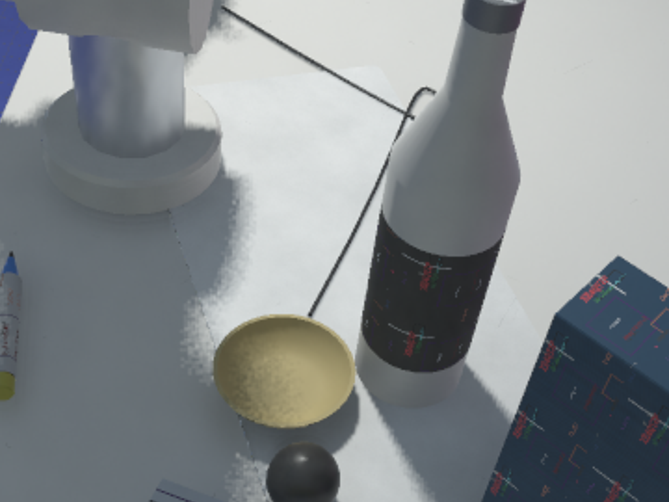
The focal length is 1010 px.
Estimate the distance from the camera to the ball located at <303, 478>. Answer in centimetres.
approximately 59.0cm
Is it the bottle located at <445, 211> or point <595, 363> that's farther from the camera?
the bottle located at <445, 211>
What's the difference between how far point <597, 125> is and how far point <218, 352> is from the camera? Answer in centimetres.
approximately 25.5cm
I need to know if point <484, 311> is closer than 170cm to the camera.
yes
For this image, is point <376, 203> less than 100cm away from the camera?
yes
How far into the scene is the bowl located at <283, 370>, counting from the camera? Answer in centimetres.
approximately 69.1cm
